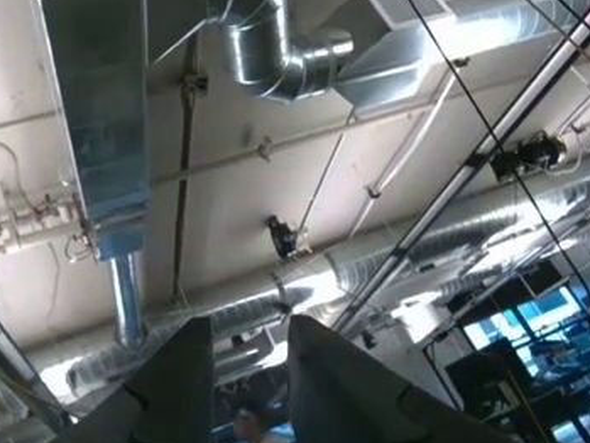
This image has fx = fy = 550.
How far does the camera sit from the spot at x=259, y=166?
Roughly 3.21 metres
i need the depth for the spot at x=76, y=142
Roughly 1.92 metres
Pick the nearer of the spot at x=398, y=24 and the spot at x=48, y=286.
The spot at x=398, y=24
